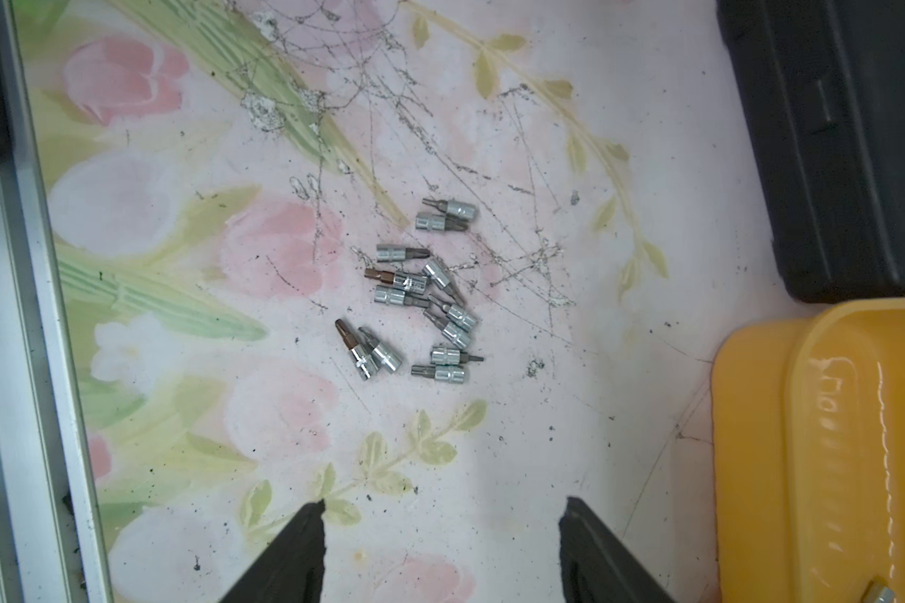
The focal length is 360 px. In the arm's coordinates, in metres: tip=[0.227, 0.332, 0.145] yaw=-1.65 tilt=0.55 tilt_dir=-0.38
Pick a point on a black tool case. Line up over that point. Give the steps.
Black tool case: pixel (846, 70)
Where the gripper would land: (404, 414)
Offset right in the picture ≈ 0.241 m
Offset up in the picture ≈ 0.187 m
Picture right, in the arm's axes = (cos(yaw), sin(yaw)) = (cos(-1.65), sin(-1.65)) = (-0.079, -0.997)
Picture up, in the arm's axes = (-sin(yaw), cos(yaw)) = (0.997, -0.079)
Move = offset right · picture right + offset up · picture up = 0.241 · (-0.079, -0.997) + 0.187 · (0.997, -0.079) = (0.167, -0.255) m
Goal = tip + move = (0.227, 0.332) + (0.167, -0.255) = (0.394, 0.077) m
Distance to move = √(0.167² + (-0.255)²) = 0.305 m
Lined up to begin with (within 0.02 m)? 0.305 ≥ 0.02, so no
